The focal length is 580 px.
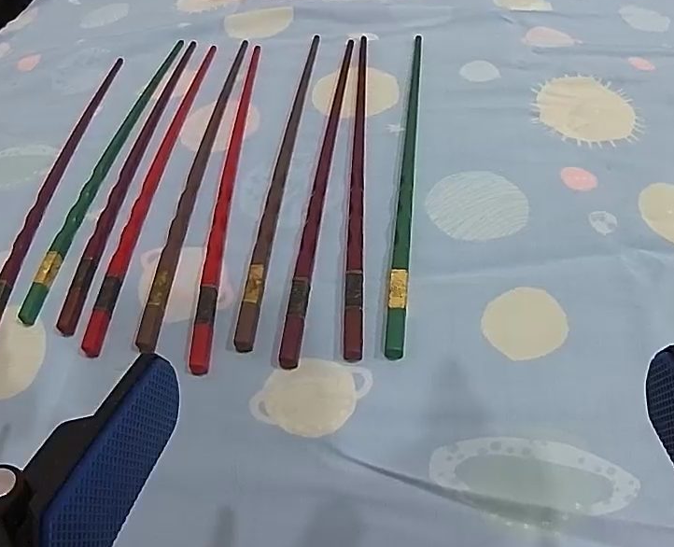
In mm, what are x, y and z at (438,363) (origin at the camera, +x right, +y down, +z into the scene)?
(38, 35, 219)

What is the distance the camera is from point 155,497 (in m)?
0.192

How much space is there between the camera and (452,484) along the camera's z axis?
0.188 meters

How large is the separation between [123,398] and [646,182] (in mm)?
271

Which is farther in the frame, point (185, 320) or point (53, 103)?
point (53, 103)

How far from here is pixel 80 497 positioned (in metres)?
0.079

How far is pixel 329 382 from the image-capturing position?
21.8cm

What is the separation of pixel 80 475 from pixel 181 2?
446 millimetres

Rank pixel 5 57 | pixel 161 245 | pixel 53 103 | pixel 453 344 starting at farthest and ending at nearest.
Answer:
pixel 5 57
pixel 53 103
pixel 161 245
pixel 453 344

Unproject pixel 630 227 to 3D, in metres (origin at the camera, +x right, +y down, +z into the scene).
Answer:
(0.140, -0.020, 0.251)

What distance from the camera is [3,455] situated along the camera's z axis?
202mm

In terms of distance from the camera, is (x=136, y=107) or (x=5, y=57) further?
(x=5, y=57)

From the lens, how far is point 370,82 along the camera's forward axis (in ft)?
1.104

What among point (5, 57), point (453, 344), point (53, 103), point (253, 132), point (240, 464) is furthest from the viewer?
point (5, 57)

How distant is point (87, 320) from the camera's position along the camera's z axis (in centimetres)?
24.3

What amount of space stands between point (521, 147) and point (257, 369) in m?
0.180

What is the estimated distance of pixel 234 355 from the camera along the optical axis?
8.98 inches

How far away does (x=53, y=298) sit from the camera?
25.1cm

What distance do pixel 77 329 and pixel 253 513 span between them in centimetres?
11.5

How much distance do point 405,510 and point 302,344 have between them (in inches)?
3.03

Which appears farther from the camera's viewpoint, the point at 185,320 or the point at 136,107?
the point at 136,107

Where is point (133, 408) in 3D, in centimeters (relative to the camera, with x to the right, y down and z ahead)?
(-3.7, 2.5, 10.0)

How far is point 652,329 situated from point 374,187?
146 mm
